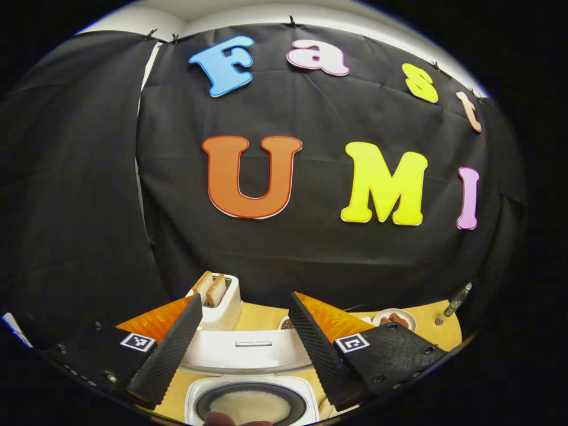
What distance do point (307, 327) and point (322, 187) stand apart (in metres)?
0.51

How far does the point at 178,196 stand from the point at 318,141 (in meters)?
0.50

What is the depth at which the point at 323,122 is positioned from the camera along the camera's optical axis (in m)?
0.52

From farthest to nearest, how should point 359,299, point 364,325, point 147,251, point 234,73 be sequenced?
point 359,299 > point 147,251 > point 234,73 > point 364,325

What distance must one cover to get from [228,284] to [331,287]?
1.273 feet

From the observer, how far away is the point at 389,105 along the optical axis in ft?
1.56

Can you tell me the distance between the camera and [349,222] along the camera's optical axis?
0.59m

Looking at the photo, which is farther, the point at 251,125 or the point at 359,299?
the point at 359,299

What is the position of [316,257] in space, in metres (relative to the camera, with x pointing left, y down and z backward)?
(-0.114, 0.169, -0.615)

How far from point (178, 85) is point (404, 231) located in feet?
3.36

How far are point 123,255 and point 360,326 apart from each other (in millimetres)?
700

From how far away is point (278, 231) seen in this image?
0.60 meters

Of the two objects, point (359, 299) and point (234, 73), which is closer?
point (234, 73)

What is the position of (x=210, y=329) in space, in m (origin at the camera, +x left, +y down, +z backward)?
(0.156, 0.309, -0.336)

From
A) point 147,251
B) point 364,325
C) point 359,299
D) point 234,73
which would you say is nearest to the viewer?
point 364,325

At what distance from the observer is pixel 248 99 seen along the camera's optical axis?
1.638 ft

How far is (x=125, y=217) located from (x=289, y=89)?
723 mm

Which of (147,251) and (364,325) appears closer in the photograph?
(364,325)

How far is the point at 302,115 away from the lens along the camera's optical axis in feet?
1.68

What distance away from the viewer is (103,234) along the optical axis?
386mm

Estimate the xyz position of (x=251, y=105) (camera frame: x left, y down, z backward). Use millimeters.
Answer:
(89, -393, -506)

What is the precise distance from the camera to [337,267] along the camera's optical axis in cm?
62.2

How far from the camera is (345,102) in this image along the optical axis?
489 millimetres
